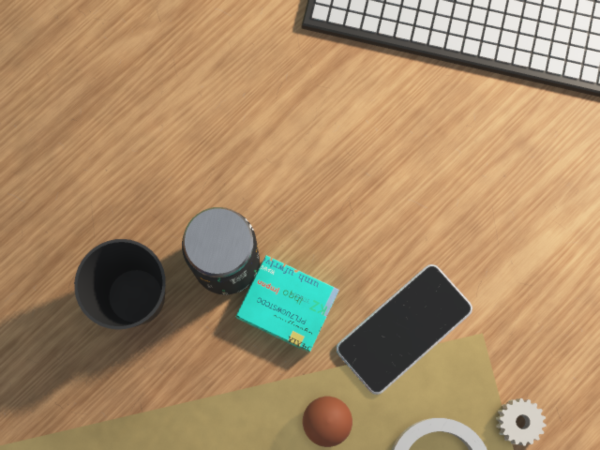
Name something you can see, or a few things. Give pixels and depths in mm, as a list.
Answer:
- cup (120, 284): 1049 mm
- phone (404, 329): 1037 mm

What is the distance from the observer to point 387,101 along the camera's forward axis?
1095 millimetres

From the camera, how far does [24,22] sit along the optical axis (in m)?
1.108

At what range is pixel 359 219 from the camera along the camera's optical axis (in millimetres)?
1069

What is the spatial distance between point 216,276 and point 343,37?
33.7 centimetres

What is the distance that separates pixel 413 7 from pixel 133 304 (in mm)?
448

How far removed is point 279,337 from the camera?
40.50 inches

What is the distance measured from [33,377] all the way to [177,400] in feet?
0.502

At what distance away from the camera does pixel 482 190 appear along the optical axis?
1077 mm

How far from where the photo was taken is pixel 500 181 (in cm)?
107.9

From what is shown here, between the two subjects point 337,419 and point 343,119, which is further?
point 343,119

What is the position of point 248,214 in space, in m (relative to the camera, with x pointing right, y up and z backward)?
(-0.055, 0.012, -1.069)

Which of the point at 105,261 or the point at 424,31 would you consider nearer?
the point at 105,261

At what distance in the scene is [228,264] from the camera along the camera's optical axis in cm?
92.8

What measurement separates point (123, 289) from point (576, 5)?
58.9 cm

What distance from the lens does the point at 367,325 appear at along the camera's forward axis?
1037 mm

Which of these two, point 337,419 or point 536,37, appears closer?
point 337,419

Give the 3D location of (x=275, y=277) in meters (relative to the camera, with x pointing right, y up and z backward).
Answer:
(-0.026, -0.054, -1.029)
